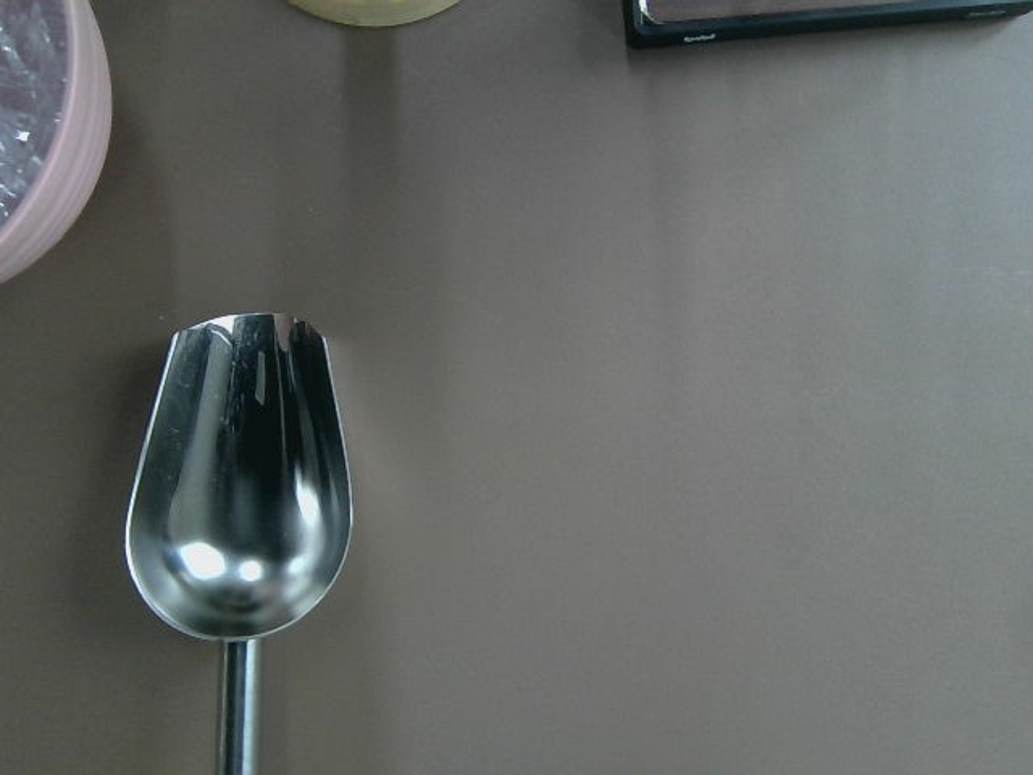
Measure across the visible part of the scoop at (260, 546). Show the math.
Physical span ≈ 9.6 cm
Edge pixels: (128, 515), (342, 566)
Apparent span = √((342 − 128)² + (566 − 515)²) = 220 px
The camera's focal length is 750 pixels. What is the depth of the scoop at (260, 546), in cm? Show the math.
Depth = focal length × physical span ÷ apparent span = 750 × 9.6 ÷ 220 = 32.7 cm
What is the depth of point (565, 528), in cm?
37.3
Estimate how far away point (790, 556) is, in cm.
37.9
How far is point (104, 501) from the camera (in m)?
0.361
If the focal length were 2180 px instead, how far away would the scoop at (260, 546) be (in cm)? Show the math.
Depth = focal length × physical span ÷ apparent span = 2180 × 9.6 ÷ 220 = 95.1 cm
